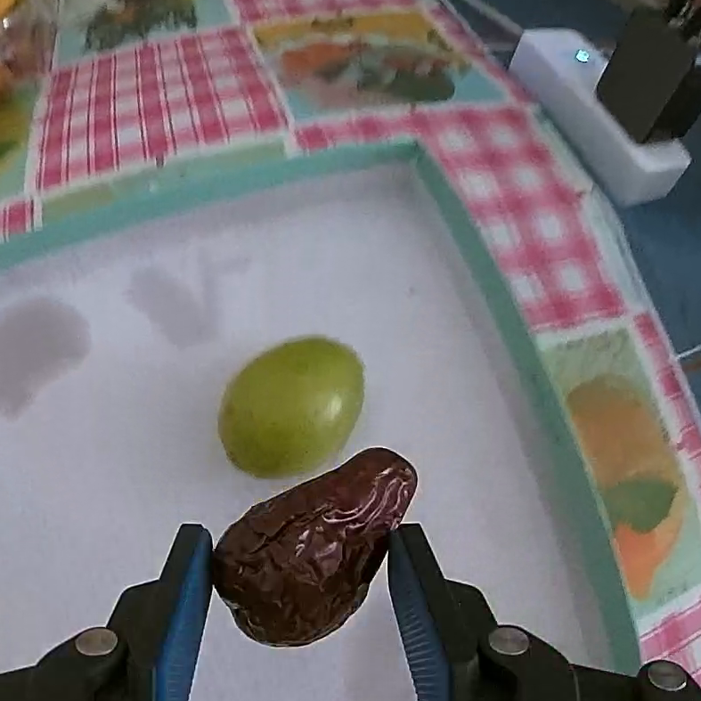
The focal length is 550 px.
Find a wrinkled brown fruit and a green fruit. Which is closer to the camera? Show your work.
Wrinkled brown fruit: at (295, 565), depth ≈ 10.9 cm
Green fruit: at (289, 408), depth ≈ 15.6 cm
Depths: 10.9 < 15.6
Answer: wrinkled brown fruit
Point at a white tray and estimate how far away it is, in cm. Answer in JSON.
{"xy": [18, 520], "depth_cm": 17.8}
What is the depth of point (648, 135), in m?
0.20
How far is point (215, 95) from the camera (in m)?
0.24
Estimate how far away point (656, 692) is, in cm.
6.1
